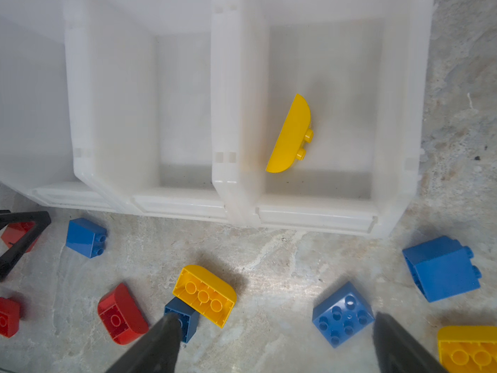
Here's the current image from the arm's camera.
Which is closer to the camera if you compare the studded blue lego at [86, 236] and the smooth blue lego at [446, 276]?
the smooth blue lego

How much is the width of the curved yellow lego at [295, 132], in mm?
around 21 mm

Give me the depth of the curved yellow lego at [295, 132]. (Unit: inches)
around 7.6 in

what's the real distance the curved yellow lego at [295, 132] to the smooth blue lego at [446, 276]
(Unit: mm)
around 159 mm

